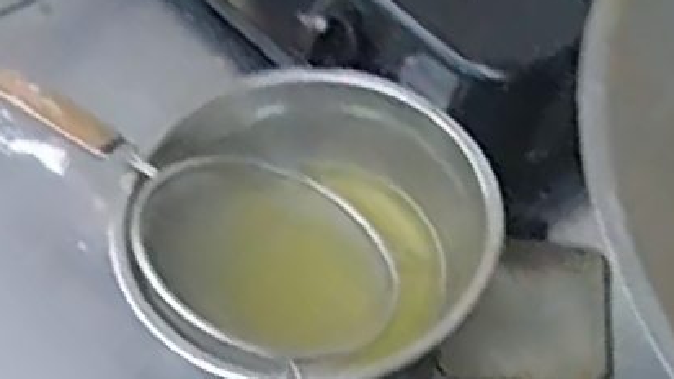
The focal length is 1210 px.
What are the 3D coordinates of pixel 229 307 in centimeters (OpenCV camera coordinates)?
(-6.6, 7.2, 73.4)

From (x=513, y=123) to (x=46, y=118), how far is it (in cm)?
28.4

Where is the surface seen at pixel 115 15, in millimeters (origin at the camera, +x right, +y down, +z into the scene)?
(-168, -131, 916)

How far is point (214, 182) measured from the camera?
2.406 feet

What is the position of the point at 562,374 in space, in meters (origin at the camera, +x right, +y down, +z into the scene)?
(0.131, 0.108, 0.709)

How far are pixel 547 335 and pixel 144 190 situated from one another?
0.251 meters

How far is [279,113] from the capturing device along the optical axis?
0.760 meters

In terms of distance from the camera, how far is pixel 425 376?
70.2 centimetres

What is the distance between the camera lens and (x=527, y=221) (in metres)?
0.757

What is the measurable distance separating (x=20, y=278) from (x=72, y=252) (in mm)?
36

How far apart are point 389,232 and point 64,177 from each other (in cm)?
22.1

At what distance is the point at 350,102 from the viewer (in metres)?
0.757

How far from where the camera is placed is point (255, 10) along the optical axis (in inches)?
34.03

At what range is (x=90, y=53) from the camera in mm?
904

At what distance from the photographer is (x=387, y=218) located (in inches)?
29.90

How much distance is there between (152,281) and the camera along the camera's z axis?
66.7cm
